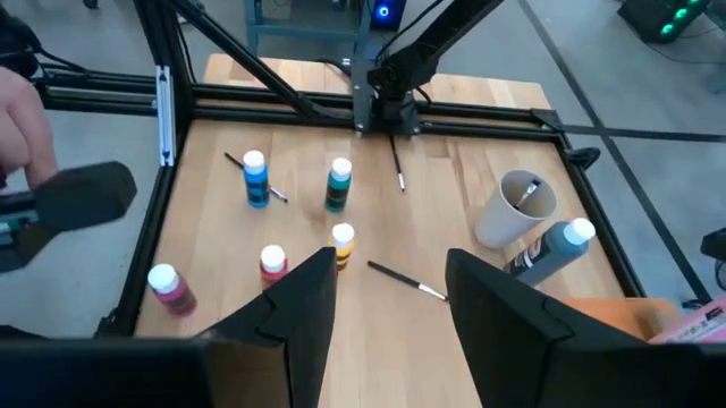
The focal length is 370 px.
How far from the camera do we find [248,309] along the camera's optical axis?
6.8cm

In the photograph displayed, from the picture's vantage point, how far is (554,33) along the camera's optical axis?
2.769 meters

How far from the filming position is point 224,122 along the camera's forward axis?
659 mm

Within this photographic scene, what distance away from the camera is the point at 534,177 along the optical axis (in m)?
0.534

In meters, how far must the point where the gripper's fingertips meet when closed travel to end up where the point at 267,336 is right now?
0.056

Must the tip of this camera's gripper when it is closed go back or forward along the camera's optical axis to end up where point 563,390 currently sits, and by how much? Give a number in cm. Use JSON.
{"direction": "back", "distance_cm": 5.4}

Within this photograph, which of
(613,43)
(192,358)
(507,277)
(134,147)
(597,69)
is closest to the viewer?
(192,358)

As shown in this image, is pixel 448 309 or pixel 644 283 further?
pixel 644 283

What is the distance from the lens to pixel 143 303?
0.473 meters

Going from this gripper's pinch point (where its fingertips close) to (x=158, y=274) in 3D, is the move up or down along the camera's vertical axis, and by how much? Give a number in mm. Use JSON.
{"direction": "down", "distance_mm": 61}

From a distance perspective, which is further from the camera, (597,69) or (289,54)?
(597,69)

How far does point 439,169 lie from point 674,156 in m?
2.270

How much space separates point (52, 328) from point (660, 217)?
8.603ft

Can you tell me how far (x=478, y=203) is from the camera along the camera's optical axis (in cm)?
64.6

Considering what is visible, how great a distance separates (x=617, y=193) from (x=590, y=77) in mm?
1025

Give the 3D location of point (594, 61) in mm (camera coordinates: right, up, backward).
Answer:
(1682, 1004, -2627)

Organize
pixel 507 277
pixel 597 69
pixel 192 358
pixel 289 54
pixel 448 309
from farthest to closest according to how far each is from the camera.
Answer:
pixel 597 69
pixel 289 54
pixel 448 309
pixel 507 277
pixel 192 358

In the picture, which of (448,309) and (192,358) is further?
(448,309)

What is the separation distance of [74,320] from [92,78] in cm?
92.7

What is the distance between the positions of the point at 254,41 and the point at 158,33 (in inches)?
59.20

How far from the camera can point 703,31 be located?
3.162 metres

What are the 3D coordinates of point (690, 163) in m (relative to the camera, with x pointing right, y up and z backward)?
(1.929, 0.219, -2.139)

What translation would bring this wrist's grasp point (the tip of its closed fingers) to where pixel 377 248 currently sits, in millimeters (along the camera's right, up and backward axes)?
(14, -54, -457)

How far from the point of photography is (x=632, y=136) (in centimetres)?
219.7

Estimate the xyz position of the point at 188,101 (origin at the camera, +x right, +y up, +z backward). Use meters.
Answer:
(-0.293, 0.170, -0.623)

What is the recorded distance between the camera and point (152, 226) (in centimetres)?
52.6

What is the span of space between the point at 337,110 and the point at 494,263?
1.305 ft
